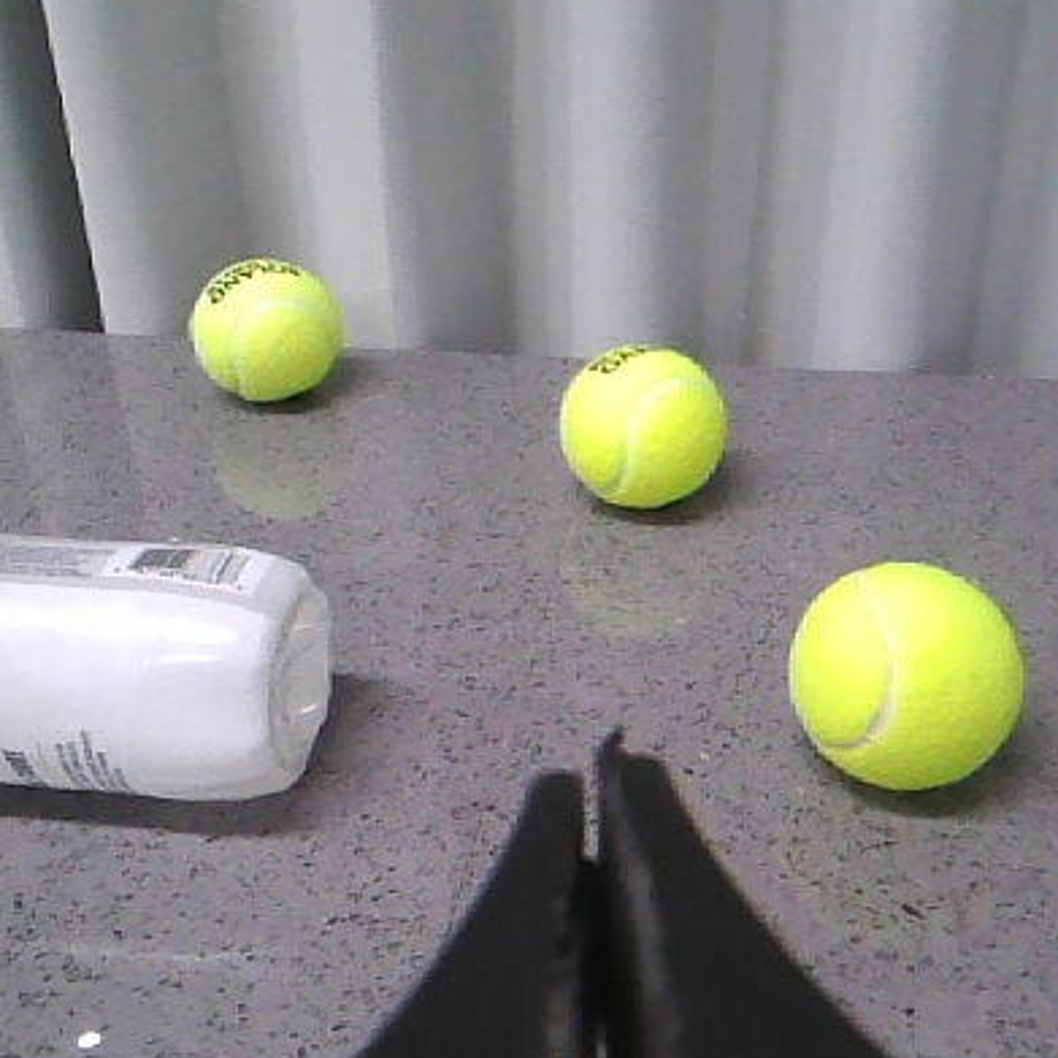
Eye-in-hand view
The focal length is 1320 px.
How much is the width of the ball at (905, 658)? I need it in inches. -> 2.6in.
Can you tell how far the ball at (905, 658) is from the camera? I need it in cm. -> 36.6cm.
